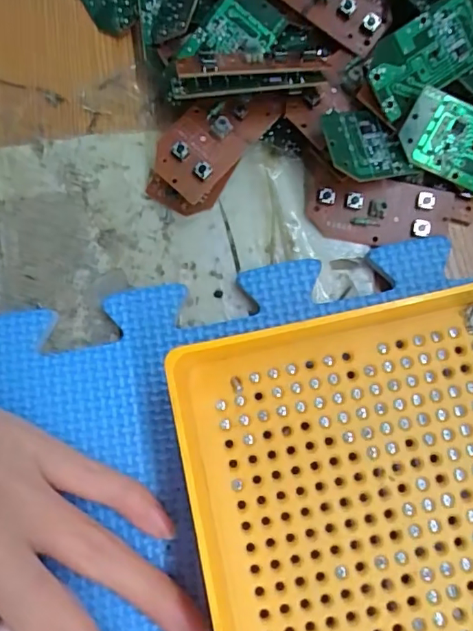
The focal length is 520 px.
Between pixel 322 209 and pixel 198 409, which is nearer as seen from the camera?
pixel 198 409

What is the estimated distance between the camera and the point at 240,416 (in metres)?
0.190

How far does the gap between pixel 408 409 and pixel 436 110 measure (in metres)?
0.117

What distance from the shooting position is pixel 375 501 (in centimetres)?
18.3

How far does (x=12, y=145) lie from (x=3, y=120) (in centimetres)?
1.7

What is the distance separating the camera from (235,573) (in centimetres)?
18.1

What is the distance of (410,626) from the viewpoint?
0.175 meters

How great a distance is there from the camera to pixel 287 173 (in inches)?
8.93

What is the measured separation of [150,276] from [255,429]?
0.079m

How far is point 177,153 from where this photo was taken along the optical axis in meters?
0.209

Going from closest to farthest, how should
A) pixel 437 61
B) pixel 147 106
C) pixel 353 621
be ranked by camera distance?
pixel 353 621, pixel 437 61, pixel 147 106

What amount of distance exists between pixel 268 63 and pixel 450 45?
2.90 inches

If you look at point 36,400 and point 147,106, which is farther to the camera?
point 147,106

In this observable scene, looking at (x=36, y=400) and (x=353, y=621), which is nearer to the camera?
(x=353, y=621)

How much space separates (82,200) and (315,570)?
6.85 inches

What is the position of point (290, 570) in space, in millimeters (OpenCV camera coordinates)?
(19, 87, 181)

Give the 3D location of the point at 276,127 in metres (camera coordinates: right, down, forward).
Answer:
(0.017, -0.081, 0.220)

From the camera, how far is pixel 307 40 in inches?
8.75

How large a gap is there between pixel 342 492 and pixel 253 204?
0.402ft

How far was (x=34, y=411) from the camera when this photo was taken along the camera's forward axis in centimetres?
20.5

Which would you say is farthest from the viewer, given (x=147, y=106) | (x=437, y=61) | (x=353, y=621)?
(x=147, y=106)

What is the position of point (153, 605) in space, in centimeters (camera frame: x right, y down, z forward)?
(-2.8, 9.7, 18.1)

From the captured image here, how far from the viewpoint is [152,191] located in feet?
0.743
